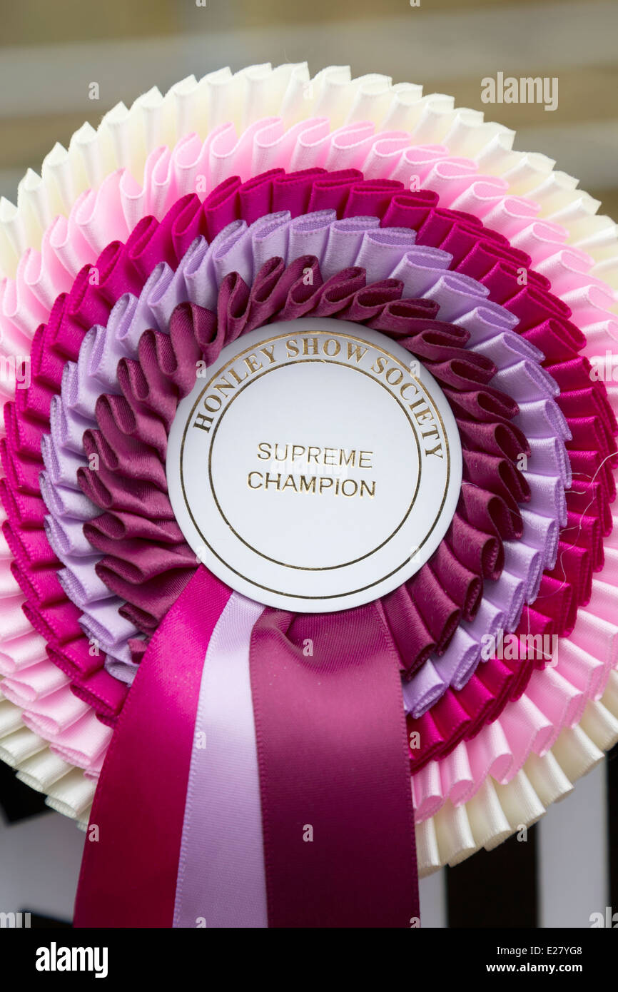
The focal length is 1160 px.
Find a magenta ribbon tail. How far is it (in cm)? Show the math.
Position in the image: (149, 773)
Edges: (113, 925), (203, 565)
Span in pixels = √((203 - 113)² + (925 - 565)²) = 371 px
Actual span ≈ 9.4 cm
Depth = focal length · actual span / span in pixels = 1160 · 9.4 / 371 = 29.4 cm
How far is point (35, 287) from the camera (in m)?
0.310
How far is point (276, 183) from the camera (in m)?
0.303
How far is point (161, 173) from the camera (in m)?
0.307
